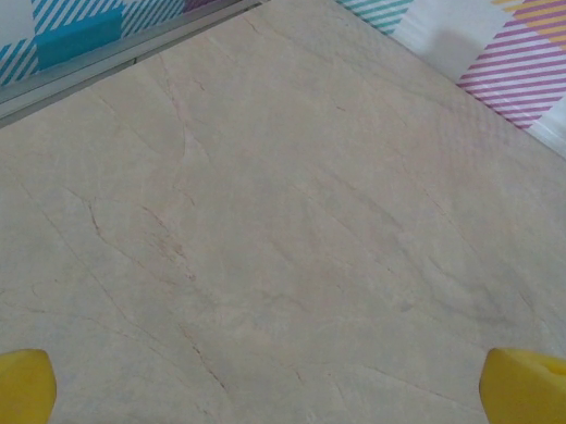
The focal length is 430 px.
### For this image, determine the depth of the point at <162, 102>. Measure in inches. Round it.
Approximately 12 inches

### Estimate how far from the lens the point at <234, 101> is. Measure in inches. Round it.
Approximately 13 inches

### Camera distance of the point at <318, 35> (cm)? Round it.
Approximately 42 centimeters

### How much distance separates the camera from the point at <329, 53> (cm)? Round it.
Approximately 41 centimeters

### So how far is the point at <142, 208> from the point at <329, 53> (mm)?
Approximately 254 millimeters

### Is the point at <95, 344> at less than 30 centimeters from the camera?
Yes

